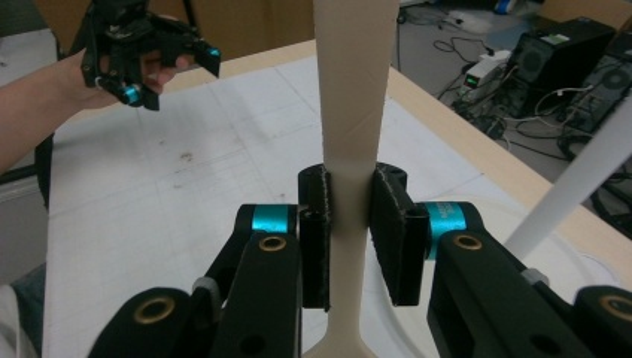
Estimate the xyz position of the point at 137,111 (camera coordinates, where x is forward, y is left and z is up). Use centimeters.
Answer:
(52.9, 29.2, 11.0)

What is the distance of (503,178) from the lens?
42.0cm

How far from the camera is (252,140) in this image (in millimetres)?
474

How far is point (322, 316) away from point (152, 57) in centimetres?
34.9

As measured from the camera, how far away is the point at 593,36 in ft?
4.290

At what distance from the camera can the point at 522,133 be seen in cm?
148.9

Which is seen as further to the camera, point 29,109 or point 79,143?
point 79,143

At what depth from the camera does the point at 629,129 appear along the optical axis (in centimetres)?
17.2

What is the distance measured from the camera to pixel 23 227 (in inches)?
49.54

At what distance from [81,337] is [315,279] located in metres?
0.329

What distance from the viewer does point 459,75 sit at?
1.827 metres

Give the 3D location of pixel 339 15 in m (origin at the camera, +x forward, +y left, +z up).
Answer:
(0.070, -0.005, 0.035)

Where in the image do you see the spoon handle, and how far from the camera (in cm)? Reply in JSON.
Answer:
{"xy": [351, 134], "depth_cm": 8.6}

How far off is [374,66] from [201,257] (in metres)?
0.323

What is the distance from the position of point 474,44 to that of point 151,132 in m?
2.174

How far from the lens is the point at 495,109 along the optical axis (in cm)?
158.5

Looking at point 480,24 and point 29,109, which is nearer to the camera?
point 29,109

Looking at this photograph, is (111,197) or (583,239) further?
(111,197)
